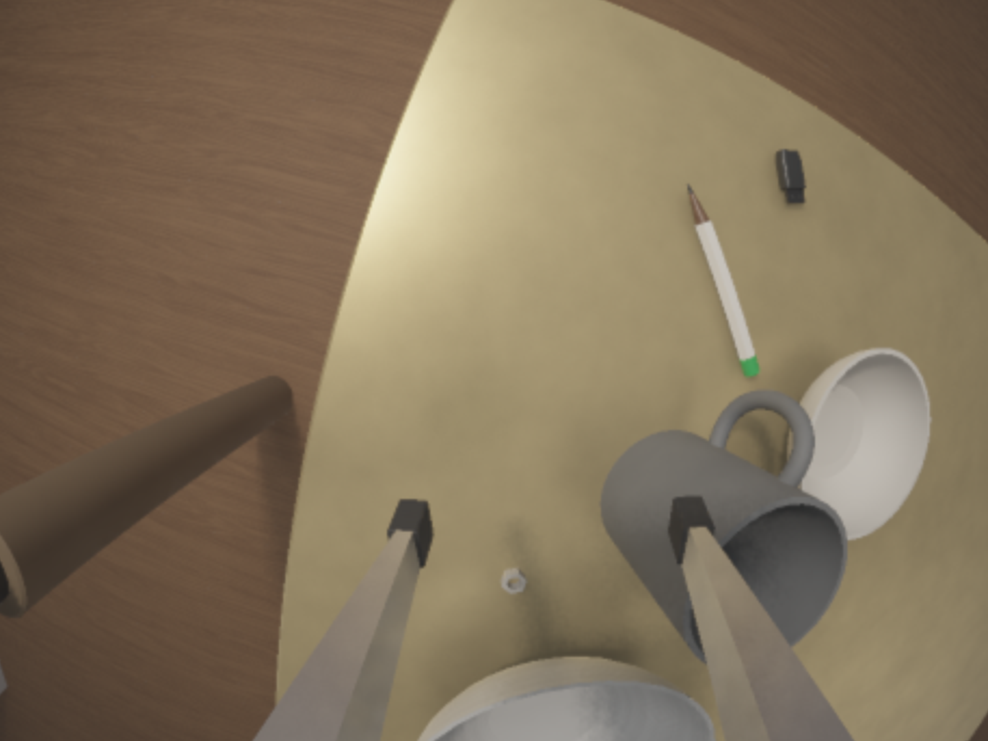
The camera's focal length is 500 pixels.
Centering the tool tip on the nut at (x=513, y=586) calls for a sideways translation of 1.9 cm left.
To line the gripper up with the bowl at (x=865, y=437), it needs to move 22.6 cm right.
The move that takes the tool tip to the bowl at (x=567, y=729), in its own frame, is 1.6 cm right, 24.8 cm down and 5.6 cm forward.
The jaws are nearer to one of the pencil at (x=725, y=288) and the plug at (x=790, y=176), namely the pencil.
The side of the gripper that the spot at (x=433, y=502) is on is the left.
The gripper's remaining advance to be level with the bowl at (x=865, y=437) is 14.4 cm.
